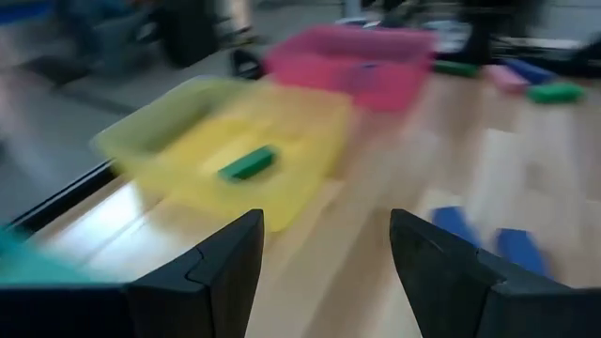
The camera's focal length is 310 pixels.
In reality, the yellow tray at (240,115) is 27.6 centimetres wide.
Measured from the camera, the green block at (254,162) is 36.7 centimetres away.
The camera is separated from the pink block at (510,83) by 45.9 centimetres.
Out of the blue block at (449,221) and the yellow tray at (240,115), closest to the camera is the blue block.
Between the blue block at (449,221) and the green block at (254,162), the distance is 21.9 centimetres.
